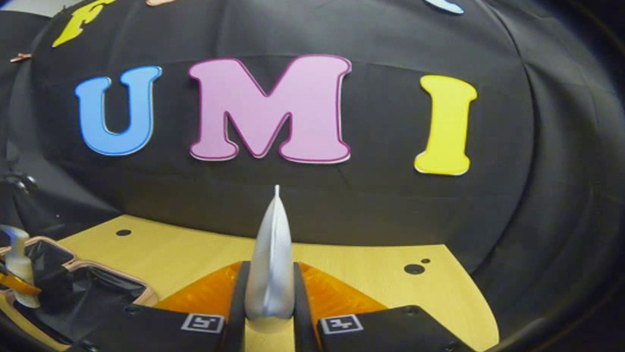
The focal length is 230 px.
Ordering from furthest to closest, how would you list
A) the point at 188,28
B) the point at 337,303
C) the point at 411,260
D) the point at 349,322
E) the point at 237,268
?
the point at 411,260
the point at 188,28
the point at 237,268
the point at 337,303
the point at 349,322

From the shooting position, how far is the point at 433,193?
0.57m

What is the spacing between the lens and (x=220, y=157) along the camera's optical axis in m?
0.53

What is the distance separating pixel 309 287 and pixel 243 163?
47.3 cm

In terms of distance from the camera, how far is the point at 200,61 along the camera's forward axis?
1.470ft

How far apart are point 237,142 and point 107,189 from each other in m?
0.52

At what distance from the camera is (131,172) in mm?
551

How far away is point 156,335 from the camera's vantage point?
0.137 feet

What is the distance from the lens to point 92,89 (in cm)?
38.5

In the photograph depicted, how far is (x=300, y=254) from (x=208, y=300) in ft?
1.78

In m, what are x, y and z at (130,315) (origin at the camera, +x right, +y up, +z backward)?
(-0.065, -0.060, -0.047)

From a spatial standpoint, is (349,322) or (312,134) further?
(312,134)

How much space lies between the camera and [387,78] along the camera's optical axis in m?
0.47

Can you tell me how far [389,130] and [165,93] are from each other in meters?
0.57

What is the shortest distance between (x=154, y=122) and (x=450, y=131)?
2.616ft

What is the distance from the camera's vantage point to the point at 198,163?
0.54m

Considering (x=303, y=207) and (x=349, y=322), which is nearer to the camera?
(x=349, y=322)

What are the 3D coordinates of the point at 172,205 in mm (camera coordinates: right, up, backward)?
(-416, -101, -593)

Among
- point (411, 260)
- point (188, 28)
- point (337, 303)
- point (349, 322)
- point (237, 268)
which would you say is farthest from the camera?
point (411, 260)

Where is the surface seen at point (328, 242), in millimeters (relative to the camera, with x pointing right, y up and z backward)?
(50, -211, -629)

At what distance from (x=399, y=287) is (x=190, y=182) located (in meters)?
0.63

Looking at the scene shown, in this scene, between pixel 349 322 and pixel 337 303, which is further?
pixel 337 303

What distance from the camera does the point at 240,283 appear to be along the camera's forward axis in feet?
0.34
